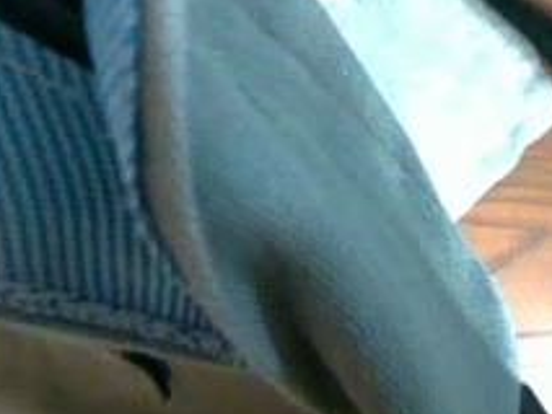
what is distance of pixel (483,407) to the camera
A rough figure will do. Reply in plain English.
8 centimetres.
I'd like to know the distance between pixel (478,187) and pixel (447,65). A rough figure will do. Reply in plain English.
Roughly 7 centimetres.
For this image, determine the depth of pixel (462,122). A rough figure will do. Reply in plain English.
Pixel (462,122) sits about 44 centimetres away.
